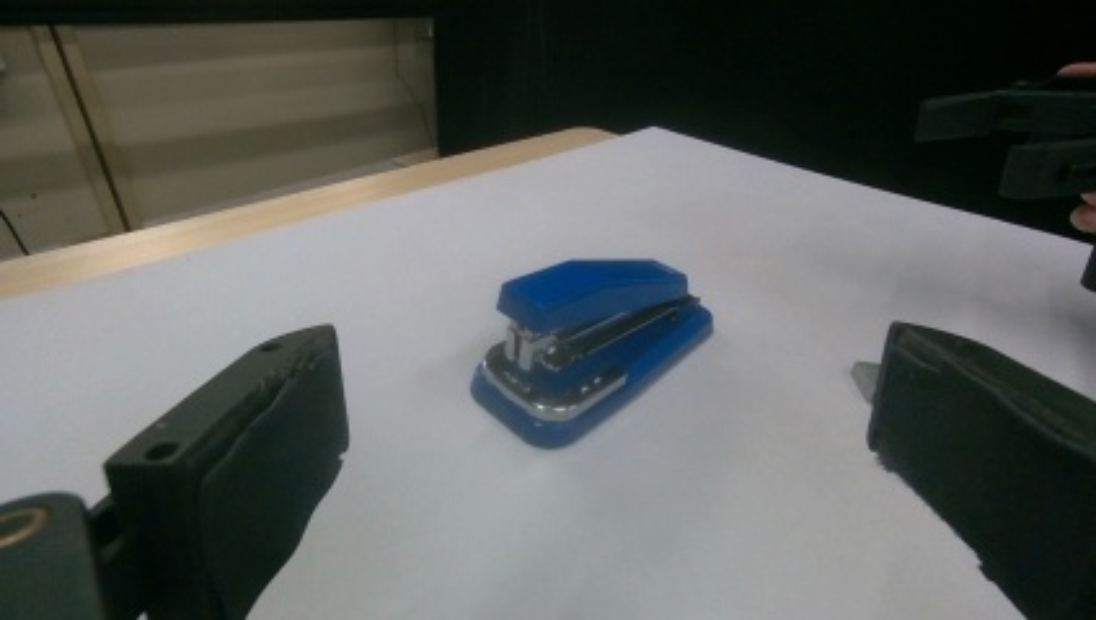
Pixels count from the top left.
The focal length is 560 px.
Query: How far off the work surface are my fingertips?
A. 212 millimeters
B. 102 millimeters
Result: B
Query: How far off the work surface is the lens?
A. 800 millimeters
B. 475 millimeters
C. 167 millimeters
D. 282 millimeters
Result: C
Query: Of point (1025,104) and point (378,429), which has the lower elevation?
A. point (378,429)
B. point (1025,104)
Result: A
